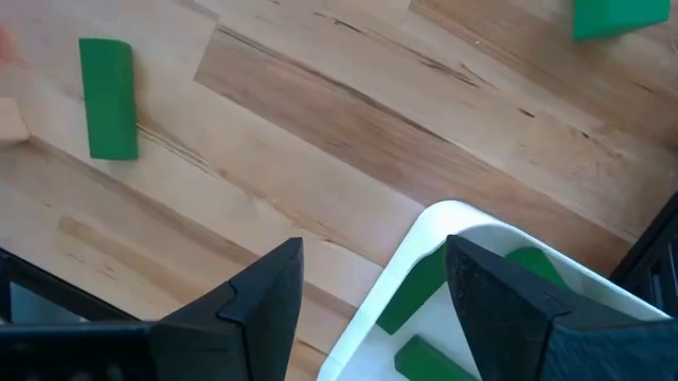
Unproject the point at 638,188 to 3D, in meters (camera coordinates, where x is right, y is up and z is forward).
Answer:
(0.187, 0.002, 0.217)

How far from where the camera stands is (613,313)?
0.061 meters

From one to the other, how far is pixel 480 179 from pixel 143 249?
24.4cm

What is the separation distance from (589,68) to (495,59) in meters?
0.056

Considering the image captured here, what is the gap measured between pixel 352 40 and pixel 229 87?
0.085m

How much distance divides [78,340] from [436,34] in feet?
0.730

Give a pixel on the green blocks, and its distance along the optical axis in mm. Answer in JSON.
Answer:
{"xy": [423, 288], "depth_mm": 217}

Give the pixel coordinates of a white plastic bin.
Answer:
(418, 254)

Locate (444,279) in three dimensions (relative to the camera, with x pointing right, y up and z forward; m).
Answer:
(0.063, -0.055, 0.215)

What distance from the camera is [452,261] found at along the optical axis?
99mm

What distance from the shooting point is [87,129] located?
0.238 meters

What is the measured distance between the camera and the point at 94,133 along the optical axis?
0.736 feet

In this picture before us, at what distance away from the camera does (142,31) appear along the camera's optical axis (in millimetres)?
222

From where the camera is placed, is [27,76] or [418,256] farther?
[27,76]

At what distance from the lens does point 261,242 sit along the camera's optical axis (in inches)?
9.62

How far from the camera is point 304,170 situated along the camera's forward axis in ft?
0.760

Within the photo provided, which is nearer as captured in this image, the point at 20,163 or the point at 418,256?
the point at 418,256

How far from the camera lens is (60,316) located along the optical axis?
0.882 ft

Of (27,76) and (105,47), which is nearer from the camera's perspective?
(105,47)
